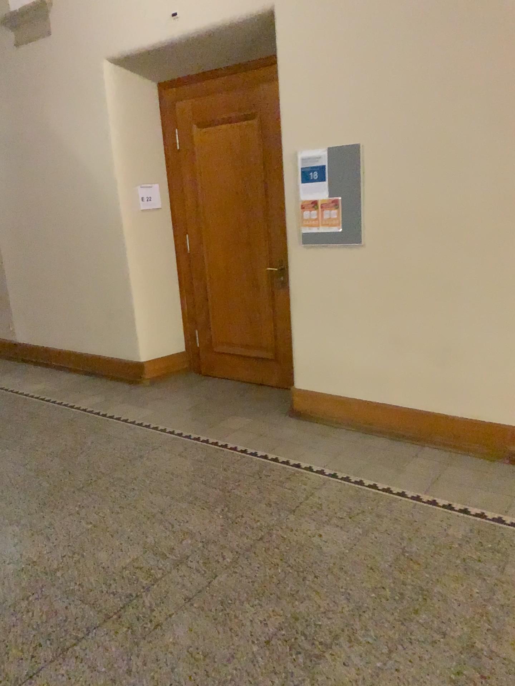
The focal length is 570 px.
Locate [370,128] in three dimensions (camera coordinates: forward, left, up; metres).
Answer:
(3.31, -0.66, 1.20)

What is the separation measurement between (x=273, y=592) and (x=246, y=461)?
1.21 meters

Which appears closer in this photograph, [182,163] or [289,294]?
[289,294]

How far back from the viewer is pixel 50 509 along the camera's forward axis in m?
3.07

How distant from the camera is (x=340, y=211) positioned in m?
3.53

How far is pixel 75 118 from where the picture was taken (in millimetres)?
4766

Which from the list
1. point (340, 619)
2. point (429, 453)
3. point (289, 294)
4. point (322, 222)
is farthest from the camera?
point (289, 294)

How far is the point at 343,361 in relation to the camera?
3.80m

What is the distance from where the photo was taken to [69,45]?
4.62 meters

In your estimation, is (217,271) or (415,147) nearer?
(415,147)

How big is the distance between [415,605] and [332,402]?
1.82 meters

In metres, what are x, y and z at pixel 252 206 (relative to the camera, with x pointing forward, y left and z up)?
(4.53, 0.03, 1.03)

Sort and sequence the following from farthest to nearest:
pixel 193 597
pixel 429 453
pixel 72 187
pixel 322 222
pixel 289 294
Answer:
pixel 72 187, pixel 289 294, pixel 322 222, pixel 429 453, pixel 193 597

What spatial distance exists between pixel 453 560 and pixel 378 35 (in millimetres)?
2734

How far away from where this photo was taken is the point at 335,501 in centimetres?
296

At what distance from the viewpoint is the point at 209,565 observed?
2504 millimetres

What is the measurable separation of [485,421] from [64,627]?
243 cm

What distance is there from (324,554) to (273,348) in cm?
236

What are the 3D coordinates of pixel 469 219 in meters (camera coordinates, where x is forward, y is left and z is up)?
(3.09, -1.16, 0.63)

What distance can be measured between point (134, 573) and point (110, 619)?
27 centimetres

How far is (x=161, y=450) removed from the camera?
12.2 ft

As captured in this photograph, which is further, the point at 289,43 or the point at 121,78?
the point at 121,78

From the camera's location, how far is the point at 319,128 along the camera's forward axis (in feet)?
11.5
